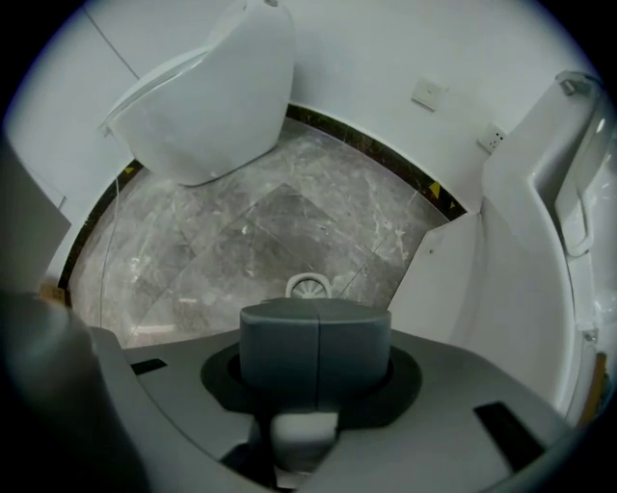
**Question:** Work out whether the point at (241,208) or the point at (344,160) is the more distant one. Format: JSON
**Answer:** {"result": "point at (344,160)"}

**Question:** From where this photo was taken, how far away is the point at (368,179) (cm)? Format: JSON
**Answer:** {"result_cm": 53.0}

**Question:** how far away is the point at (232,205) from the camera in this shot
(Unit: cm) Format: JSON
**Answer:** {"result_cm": 45.3}

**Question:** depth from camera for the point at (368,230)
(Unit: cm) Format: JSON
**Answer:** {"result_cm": 46.2}

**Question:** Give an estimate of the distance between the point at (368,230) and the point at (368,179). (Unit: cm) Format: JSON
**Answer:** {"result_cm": 23.3}

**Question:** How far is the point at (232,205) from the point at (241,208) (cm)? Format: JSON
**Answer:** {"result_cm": 3.8}

